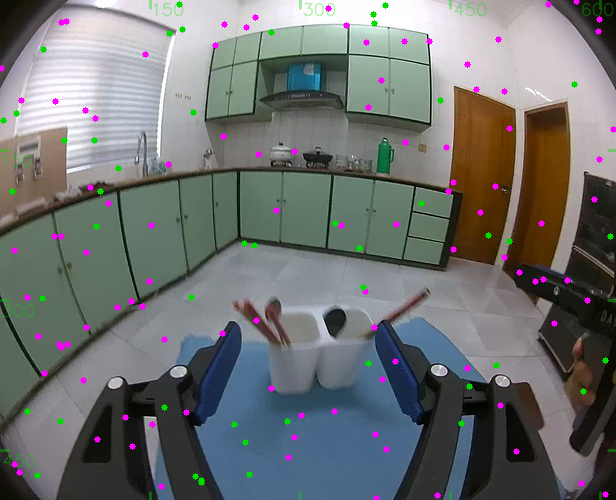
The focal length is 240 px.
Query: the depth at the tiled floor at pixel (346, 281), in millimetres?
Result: It's roughly 1774 millimetres from the lens.
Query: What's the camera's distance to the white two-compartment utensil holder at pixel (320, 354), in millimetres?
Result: It's about 297 millimetres away.
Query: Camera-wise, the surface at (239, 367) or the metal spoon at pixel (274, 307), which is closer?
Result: Pretty sure it's the metal spoon at pixel (274, 307).
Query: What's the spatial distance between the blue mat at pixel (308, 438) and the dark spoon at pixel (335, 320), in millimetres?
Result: Approximately 183 millimetres.
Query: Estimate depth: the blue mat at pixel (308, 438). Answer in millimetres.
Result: 258 millimetres from the camera.
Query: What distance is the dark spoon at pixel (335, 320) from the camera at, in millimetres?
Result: Depth: 337 millimetres.
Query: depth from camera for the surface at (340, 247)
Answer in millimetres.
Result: 2201 millimetres, roughly.
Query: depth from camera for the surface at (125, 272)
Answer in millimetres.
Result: 1084 millimetres, roughly.
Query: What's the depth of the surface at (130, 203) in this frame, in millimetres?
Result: I'd estimate 1039 millimetres.
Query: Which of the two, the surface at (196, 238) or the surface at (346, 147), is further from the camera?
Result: The surface at (346, 147) is further.
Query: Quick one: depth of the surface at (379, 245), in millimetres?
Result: It's about 2091 millimetres away.
